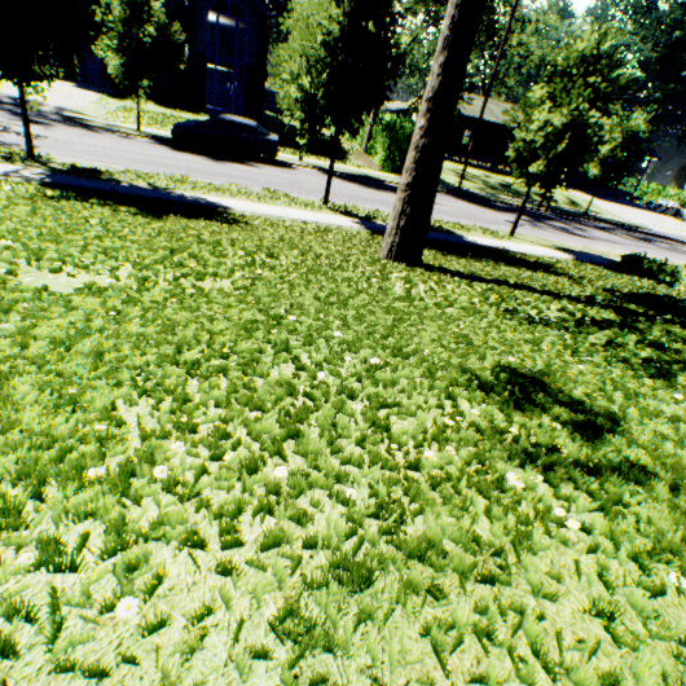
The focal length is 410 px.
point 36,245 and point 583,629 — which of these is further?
point 36,245

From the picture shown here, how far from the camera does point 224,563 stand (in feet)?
5.05

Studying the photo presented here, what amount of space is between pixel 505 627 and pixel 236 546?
108 cm

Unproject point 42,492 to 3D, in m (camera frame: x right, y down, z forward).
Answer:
(-1.22, 0.61, 1.71)

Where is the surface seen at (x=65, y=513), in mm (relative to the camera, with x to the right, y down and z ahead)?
(-1078, 663, 1632)

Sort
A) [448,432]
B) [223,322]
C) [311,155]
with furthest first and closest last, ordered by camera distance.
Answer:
[311,155], [223,322], [448,432]

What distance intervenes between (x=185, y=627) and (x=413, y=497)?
1.11 meters

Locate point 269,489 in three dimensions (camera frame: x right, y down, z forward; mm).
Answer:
(-338, 684, 1936)

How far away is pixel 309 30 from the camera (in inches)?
411

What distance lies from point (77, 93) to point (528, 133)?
27761mm

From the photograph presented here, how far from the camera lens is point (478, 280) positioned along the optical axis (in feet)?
24.7

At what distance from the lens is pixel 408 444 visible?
2456mm

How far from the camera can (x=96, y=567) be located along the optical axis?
1409 mm

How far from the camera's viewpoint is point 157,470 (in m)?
1.88

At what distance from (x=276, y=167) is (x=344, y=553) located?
67.2 ft

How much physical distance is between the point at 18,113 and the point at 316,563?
2470cm

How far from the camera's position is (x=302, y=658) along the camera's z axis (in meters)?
1.35

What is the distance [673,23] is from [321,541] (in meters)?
102

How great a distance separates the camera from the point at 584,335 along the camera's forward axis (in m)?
5.01

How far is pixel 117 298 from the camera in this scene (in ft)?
12.5

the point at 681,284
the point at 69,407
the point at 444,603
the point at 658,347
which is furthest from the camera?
the point at 681,284

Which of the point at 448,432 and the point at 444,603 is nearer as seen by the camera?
the point at 444,603

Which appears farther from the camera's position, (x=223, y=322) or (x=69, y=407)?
(x=223, y=322)
